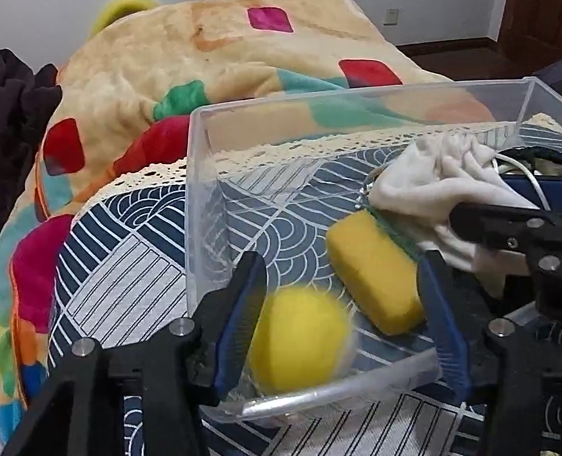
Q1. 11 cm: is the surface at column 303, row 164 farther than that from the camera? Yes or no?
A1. Yes.

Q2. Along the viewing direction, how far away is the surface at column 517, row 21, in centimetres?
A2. It's roughly 150.1 cm from the lens.

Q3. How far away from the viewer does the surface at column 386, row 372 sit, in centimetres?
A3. 9.3 cm from the camera.

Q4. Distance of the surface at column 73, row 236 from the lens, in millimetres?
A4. The camera is 237 mm from the surface at column 73, row 236.

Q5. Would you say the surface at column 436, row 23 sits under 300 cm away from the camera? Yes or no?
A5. Yes.

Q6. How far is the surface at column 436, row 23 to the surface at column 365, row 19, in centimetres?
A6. About 135.4 cm apart.

